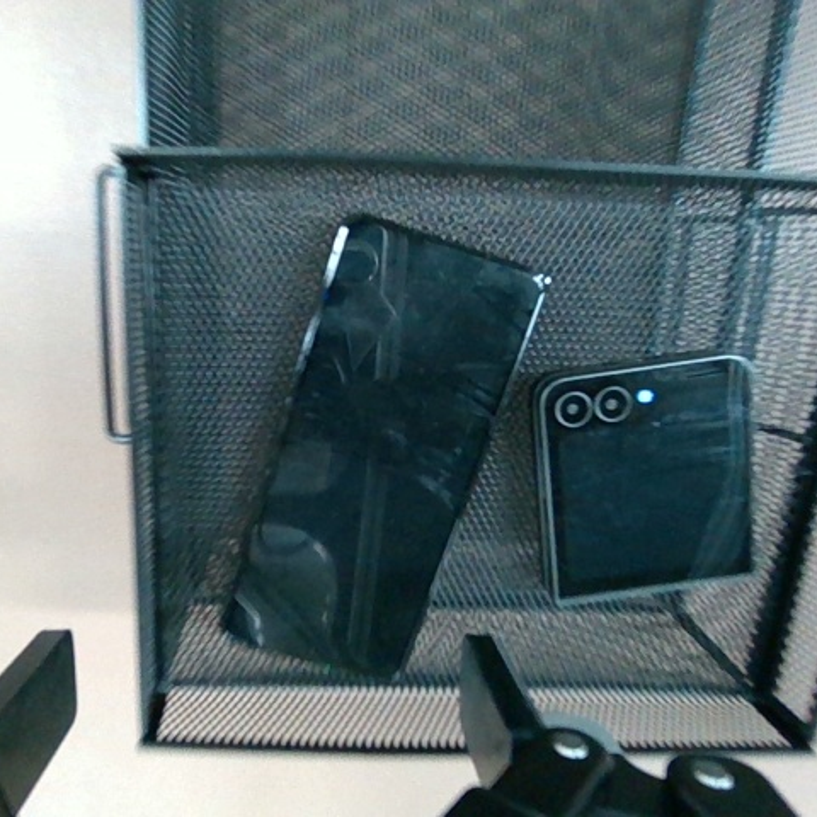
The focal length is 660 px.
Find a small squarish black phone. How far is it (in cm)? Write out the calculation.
Location: (647, 479)
Opposite edges: (540, 486), (750, 472)
Size in the image = sqrt((750 - 540)**2 + (486 - 472)**2) = 210 px
Actual size ~ 7.2 cm
Depth = focal length * actual size / size in the image = 660 * 7.2 / 210 = 22.6 cm
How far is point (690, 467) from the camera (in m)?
0.22
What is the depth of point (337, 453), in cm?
22.1
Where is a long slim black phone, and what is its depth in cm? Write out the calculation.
Location: (385, 443)
Opposite edges: (310, 659), (448, 244)
Size in the image = sqrt((448 - 310)**2 + (659 - 244)**2) = 437 px
Actual size ~ 15.3 cm
Depth = focal length * actual size / size in the image = 660 * 15.3 / 437 = 23.1 cm
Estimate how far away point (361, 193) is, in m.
0.21
